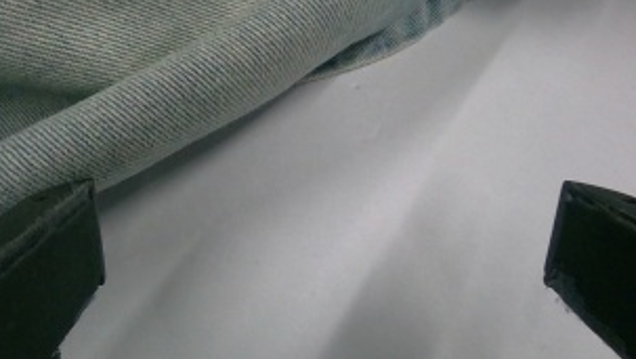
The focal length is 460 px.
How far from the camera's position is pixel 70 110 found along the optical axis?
92 millimetres

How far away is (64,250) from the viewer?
0.232 ft

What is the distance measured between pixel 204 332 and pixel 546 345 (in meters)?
0.09

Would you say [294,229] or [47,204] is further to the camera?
[294,229]

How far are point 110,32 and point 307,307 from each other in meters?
0.09

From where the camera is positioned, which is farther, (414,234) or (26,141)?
(414,234)

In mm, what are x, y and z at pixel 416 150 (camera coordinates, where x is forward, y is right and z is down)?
(156, 33, -10)

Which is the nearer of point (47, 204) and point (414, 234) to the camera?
point (47, 204)

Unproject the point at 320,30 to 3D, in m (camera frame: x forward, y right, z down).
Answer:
(0.122, 0.000, -0.040)

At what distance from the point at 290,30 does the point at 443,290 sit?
0.08m

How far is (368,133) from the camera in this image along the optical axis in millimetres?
155

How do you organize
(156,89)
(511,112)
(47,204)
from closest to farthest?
(47,204) < (156,89) < (511,112)

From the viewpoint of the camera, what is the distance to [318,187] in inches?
5.55

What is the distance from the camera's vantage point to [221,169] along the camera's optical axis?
0.14 meters

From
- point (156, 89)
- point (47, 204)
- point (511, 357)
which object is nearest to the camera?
point (47, 204)

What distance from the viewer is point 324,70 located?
0.16 meters

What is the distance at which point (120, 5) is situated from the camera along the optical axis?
4.08 inches

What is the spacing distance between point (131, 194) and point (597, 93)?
0.592 ft

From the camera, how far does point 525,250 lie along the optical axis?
0.14 metres

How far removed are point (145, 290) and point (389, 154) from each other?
0.282ft

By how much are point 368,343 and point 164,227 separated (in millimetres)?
63

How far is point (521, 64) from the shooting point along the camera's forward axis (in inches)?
7.43

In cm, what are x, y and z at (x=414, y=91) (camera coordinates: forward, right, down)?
(16.9, 3.5, -3.2)
